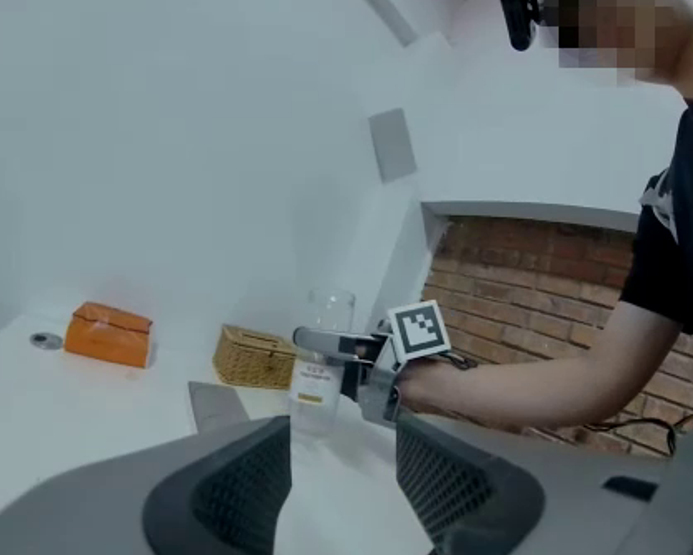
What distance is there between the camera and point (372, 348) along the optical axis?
11.48 inches

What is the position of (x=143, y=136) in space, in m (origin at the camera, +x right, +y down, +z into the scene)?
(-0.418, -0.303, 0.404)

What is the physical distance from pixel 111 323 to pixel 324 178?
0.632 meters

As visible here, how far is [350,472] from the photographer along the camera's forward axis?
32.9 cm

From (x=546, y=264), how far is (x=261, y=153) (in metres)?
0.819

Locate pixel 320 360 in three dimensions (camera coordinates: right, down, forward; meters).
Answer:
(-0.032, 0.103, 0.298)

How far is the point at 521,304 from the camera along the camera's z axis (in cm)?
61.8

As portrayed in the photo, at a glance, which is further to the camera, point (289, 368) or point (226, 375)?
point (289, 368)

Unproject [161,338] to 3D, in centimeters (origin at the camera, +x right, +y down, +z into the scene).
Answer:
(-42.8, 13.5, 48.9)

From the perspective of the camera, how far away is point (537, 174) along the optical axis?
1.829ft

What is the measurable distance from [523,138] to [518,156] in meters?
0.074

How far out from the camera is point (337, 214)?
0.767 m

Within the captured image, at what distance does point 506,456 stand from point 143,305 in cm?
63.4

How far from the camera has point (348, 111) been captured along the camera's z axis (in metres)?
0.731

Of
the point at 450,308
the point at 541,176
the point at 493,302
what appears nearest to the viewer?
the point at 541,176

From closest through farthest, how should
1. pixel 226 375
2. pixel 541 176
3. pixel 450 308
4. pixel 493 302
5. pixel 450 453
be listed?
pixel 450 453 < pixel 226 375 < pixel 541 176 < pixel 493 302 < pixel 450 308

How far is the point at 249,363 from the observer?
0.495m

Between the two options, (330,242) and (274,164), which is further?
(330,242)

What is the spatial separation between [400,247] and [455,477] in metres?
0.735

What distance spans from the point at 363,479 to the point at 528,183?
30.56 inches

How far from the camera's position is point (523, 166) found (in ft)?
1.941

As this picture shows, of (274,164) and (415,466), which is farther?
(274,164)

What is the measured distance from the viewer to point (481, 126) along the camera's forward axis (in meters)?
0.720
